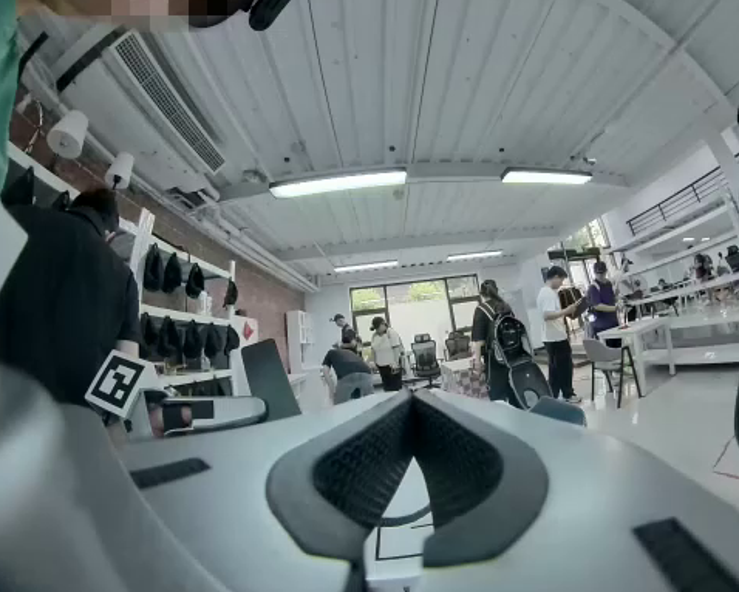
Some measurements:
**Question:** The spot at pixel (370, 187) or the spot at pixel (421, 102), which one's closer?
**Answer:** spot at pixel (421, 102)

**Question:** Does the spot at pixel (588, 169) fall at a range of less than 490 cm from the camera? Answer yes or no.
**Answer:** Yes.

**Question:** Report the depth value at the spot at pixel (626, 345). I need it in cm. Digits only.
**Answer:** 158

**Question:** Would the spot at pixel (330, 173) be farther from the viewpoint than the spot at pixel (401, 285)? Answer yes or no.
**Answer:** No.

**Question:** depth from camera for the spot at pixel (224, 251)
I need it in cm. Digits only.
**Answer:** 317

